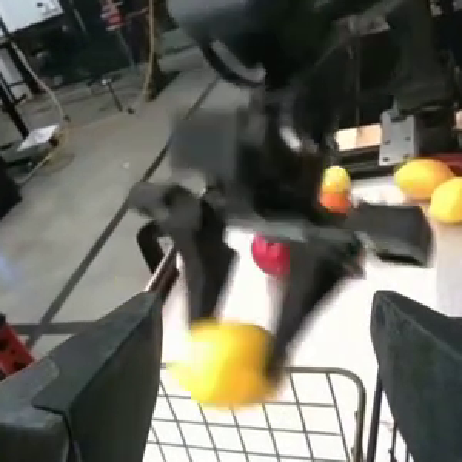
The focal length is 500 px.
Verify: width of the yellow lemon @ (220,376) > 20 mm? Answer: yep
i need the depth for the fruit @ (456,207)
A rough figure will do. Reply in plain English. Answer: It's roughly 591 mm from the lens.
